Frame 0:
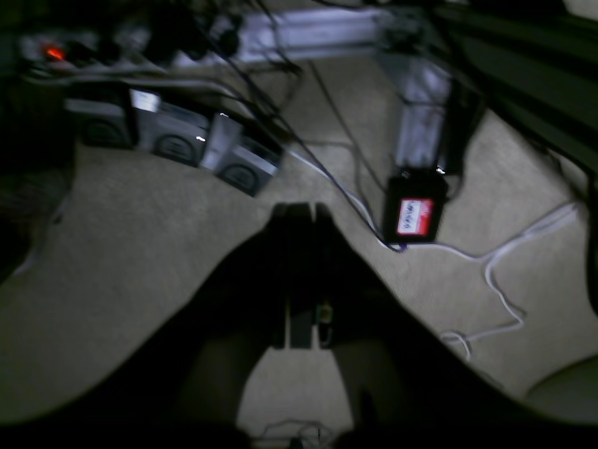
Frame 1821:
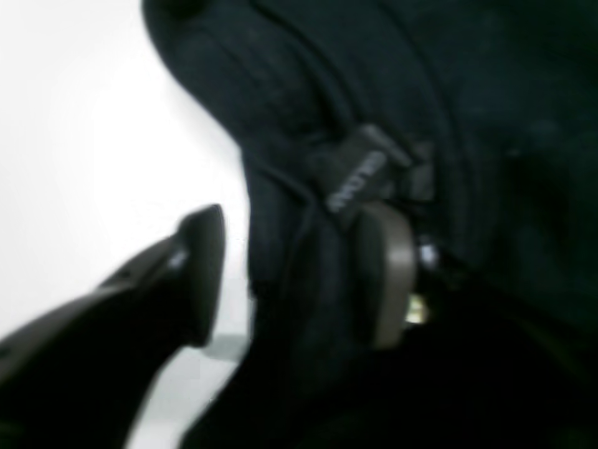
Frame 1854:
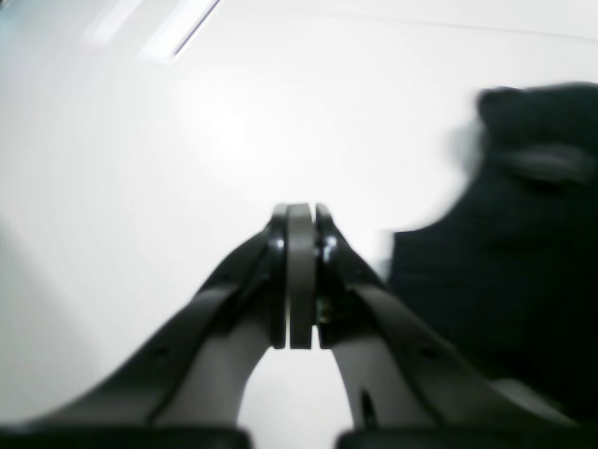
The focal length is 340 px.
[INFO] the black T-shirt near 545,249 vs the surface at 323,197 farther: the surface at 323,197
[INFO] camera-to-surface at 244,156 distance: 13 inches
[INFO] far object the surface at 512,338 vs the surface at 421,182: the surface at 421,182
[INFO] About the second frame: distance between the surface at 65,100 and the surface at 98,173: 1 inch
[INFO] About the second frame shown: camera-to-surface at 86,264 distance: 5 inches
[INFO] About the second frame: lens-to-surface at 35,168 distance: 5 inches
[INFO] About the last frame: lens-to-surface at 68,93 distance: 21 inches
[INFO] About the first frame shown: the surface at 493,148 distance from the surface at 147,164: 26 inches
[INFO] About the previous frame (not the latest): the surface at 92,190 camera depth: 5 inches
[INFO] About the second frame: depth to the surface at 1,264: 6 inches
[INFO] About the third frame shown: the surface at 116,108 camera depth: 18 inches
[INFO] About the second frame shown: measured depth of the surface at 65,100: 5 inches
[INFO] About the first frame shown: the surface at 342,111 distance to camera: 23 inches
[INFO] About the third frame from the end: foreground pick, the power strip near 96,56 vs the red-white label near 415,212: the power strip
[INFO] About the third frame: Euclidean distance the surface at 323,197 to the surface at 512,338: 6 inches
